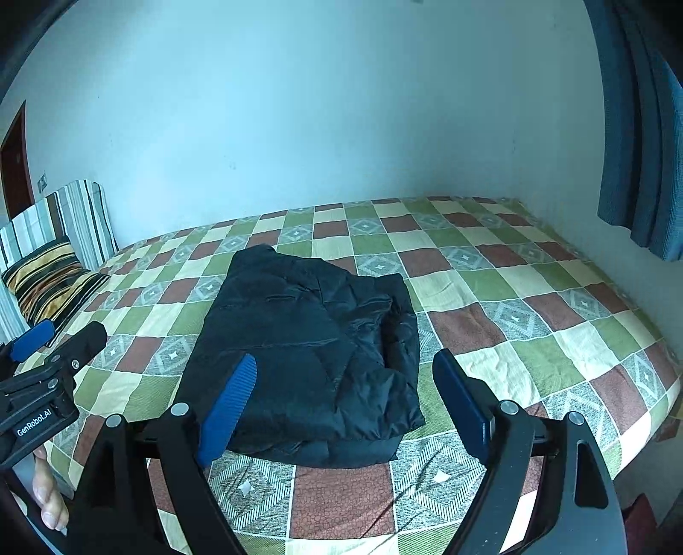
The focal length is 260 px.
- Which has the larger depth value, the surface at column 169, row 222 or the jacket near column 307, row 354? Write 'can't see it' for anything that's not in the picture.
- It's the surface at column 169, row 222.
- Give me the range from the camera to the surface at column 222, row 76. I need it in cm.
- The depth is 65.2 cm.
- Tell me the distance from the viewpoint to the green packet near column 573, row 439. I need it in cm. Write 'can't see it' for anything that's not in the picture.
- can't see it
